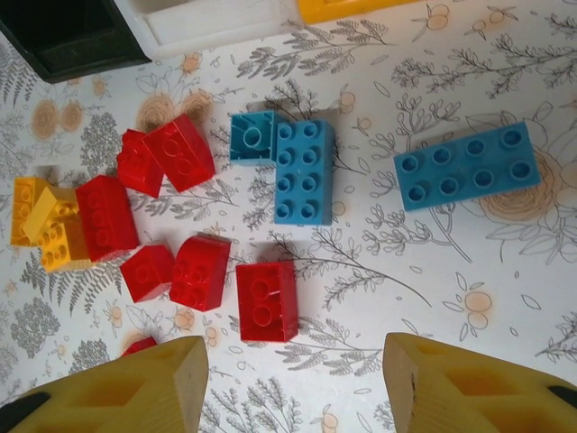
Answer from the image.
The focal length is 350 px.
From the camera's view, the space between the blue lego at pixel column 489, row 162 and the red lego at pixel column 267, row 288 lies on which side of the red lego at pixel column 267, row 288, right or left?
right

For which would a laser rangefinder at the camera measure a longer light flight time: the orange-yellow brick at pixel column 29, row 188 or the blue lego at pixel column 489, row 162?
the orange-yellow brick

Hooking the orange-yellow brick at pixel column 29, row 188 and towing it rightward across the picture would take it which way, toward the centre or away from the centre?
toward the centre

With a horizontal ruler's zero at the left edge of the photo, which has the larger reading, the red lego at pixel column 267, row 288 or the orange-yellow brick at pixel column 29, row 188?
the red lego

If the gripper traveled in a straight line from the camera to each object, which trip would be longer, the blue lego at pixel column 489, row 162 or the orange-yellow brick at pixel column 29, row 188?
the orange-yellow brick

